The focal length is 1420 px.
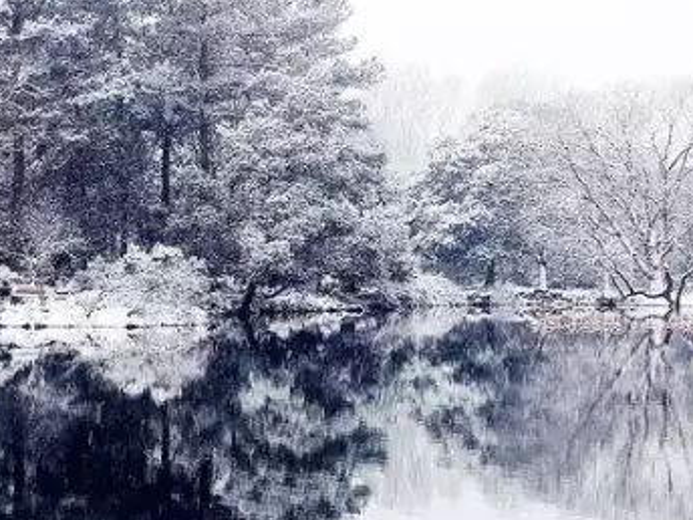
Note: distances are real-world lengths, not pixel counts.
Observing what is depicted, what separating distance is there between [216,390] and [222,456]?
7.77 meters

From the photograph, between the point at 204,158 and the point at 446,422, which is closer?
the point at 446,422

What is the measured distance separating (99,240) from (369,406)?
24.5 metres

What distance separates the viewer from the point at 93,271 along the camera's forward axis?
42.3 metres

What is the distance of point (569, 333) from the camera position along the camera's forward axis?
142 ft

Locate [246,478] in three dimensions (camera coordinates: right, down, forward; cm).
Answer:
(-109, 238, 1541)

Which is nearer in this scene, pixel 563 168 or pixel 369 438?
pixel 369 438

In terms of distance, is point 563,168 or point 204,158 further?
point 563,168

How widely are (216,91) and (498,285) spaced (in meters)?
24.7

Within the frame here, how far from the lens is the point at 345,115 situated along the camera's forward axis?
46.8m

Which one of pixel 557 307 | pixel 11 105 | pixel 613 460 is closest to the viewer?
pixel 613 460

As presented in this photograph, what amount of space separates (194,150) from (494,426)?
99.1 ft

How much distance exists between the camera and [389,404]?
23132mm

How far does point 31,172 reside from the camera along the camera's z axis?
46557mm

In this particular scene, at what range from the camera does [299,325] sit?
46.8 m

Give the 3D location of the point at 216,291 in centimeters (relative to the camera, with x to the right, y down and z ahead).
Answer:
(-427, 102, 4636)

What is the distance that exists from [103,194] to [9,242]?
351 centimetres

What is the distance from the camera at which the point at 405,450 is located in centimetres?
1795

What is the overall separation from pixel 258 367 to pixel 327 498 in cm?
1523

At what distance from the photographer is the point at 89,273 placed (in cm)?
4267

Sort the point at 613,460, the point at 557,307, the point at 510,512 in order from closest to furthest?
1. the point at 510,512
2. the point at 613,460
3. the point at 557,307

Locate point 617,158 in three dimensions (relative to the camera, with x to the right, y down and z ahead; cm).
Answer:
(1099, -415, 5975)

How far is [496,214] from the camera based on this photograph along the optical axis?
6466 cm
